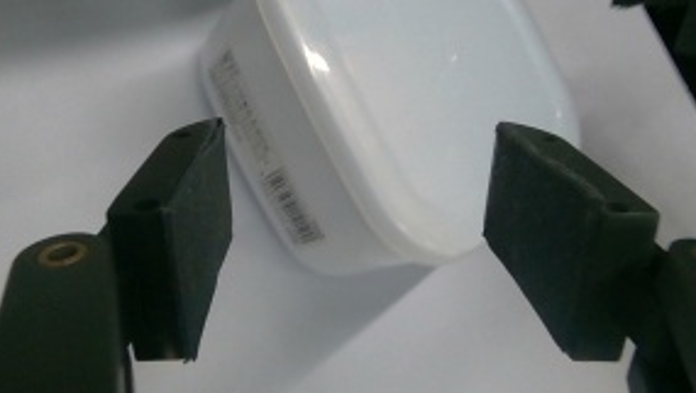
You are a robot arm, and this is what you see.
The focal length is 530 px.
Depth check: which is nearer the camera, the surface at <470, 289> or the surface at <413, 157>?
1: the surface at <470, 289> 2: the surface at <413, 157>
2
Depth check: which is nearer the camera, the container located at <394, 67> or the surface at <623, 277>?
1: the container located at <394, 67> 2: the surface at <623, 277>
2
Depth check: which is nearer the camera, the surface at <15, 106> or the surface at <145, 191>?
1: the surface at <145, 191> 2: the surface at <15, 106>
1
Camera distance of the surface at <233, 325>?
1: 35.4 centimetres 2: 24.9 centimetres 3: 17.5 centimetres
3
